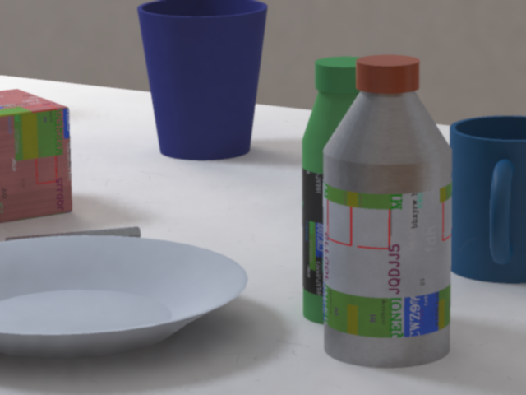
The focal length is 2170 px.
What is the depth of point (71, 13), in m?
3.999
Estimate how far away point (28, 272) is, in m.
1.153
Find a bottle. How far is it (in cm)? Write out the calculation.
Location: (387, 224)
Opposite edges: (387, 55), (387, 367)
Span in pixels = 367 - 55 = 312 px
Physical span ≈ 14.7 cm
Distance from the camera = focal length * physical span / span in pixels = 2170 * 14.7 / 312 = 102.2 cm
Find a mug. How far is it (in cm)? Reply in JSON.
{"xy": [489, 198], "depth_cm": 115.5}
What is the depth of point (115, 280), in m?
1.150
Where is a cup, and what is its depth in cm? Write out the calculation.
Location: (203, 74)
Opposite edges: (149, 80), (258, 80)
Span in pixels = 258 - 149 = 109 px
Physical span ≈ 7.3 cm
Distance from the camera = focal length * physical span / span in pixels = 2170 * 7.3 / 109 = 145.3 cm
